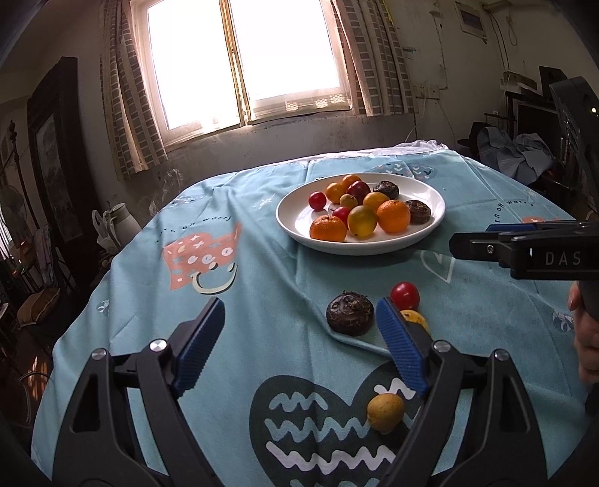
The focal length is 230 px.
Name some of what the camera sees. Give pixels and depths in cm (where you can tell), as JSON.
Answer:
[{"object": "dark fruit", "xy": [350, 313], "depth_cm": 18.3}, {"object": "yellow fruit", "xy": [414, 318]}, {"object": "white jug", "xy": [120, 225], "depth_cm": 78.0}, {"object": "red tomato", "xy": [404, 296], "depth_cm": 18.4}, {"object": "white plate", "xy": [294, 223], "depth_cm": 34.6}]

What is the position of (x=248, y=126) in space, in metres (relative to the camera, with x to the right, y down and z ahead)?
(-0.256, -0.565, 1.053)

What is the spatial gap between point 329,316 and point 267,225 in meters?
0.204

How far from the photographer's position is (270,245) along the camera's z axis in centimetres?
28.9

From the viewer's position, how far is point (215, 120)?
1.005m

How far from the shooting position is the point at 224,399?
5.58 inches

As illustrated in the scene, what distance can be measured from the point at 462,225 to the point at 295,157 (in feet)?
3.247

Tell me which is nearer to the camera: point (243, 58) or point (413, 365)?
point (413, 365)

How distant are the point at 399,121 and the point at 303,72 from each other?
57.2 centimetres

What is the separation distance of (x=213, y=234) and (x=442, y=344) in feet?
1.181

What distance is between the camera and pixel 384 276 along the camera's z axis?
0.235m

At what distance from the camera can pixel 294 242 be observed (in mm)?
318

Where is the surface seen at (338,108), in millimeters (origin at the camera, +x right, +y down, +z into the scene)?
(202, -651, 1019)

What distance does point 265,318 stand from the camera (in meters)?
0.211

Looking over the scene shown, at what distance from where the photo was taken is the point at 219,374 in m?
0.162

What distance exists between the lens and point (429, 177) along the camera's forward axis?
0.408 meters

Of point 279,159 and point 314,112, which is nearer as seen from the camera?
point 314,112

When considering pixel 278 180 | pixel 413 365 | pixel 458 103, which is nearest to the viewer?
pixel 413 365
